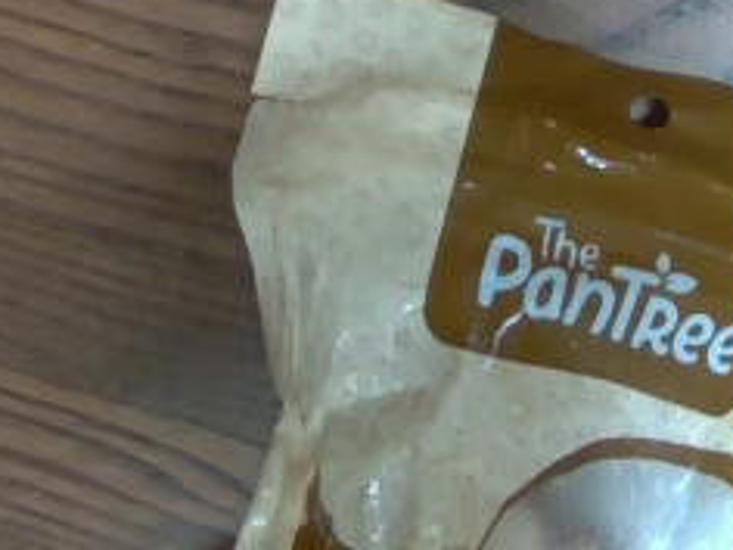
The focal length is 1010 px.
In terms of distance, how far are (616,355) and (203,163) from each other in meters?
0.10

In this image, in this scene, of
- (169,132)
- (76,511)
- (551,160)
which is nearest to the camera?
(551,160)

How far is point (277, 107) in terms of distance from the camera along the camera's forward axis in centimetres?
19.9

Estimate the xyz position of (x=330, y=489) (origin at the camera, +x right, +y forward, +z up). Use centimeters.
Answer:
(-0.7, 19.6, -4.0)

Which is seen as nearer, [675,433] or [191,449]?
[675,433]

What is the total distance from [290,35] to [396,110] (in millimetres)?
28

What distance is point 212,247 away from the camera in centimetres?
23.0

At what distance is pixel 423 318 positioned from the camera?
0.601ft

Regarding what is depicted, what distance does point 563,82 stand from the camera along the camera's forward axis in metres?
0.19

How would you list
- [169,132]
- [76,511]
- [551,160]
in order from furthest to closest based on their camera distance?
[76,511], [169,132], [551,160]

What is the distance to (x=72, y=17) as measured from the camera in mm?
224

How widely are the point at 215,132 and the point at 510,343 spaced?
85 mm

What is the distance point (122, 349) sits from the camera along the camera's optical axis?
23.8 cm

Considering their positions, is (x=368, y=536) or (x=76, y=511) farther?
(x=76, y=511)

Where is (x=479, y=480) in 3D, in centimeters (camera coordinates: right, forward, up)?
(2.1, 19.0, -3.8)

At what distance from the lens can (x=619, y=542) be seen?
20.3cm

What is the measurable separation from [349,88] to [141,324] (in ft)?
0.26

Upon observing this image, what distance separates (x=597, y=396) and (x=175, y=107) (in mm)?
111

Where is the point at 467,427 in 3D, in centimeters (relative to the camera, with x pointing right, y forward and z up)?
(1.8, 18.7, -2.7)

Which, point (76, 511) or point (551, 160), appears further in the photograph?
point (76, 511)

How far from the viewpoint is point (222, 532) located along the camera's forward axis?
0.24 metres

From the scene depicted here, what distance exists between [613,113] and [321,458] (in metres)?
0.09

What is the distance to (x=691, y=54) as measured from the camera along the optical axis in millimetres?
205
